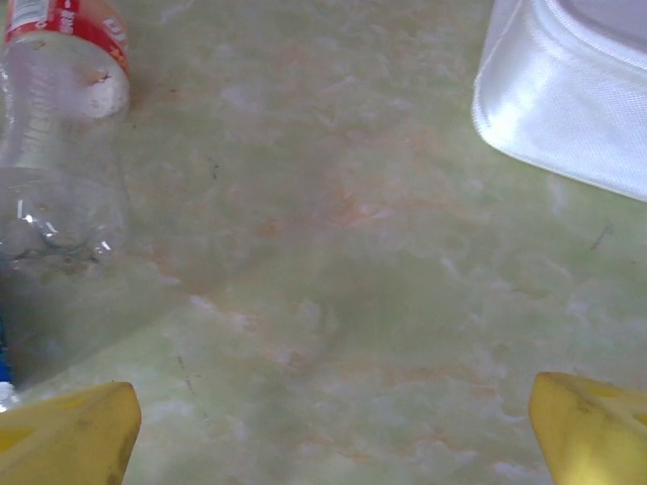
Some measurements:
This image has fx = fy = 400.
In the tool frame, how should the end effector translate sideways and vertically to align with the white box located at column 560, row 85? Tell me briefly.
Go 127 mm right and 61 mm up.

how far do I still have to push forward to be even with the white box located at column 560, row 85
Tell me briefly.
Something like 163 mm.

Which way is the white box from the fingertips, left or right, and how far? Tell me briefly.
127 mm right or so.

